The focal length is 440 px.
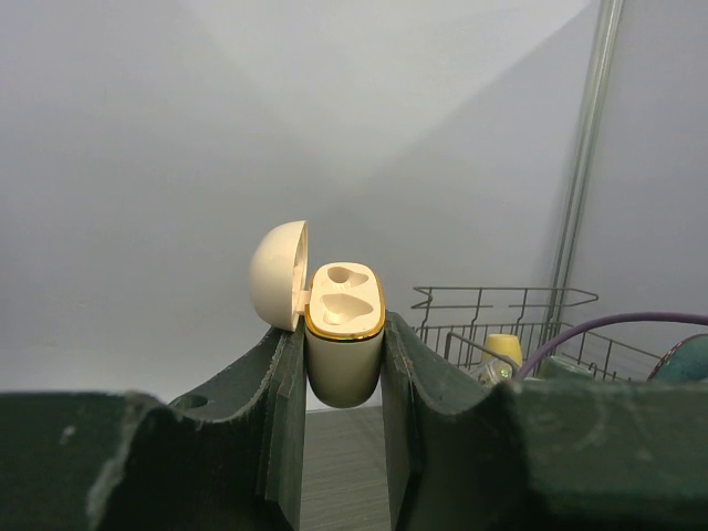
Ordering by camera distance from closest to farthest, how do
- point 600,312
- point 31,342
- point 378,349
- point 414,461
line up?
point 414,461 < point 378,349 < point 31,342 < point 600,312

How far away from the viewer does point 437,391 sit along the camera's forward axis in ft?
0.259

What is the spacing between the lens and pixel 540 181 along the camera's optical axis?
933 mm

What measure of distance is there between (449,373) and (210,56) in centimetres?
67.0

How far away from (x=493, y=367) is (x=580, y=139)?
578 mm

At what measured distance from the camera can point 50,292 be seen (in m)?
0.601

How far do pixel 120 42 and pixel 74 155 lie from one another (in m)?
0.164

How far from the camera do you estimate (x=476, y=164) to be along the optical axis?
85.4 cm

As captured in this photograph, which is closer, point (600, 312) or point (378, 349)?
point (378, 349)

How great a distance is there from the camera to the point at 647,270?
0.831 meters

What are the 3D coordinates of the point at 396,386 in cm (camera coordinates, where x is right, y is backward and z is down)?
(0.9, -9.3, 2.5)

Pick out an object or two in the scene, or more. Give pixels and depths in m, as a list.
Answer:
- charging case (345, 354): 0.115 m

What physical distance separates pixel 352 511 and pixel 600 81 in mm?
963

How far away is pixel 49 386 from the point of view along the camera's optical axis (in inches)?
24.39

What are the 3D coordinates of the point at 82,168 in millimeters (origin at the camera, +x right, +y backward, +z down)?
(-374, -589, -136)

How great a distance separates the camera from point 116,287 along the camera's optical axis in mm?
635

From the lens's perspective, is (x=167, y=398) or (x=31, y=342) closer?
(x=31, y=342)

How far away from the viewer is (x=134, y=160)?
2.012 feet
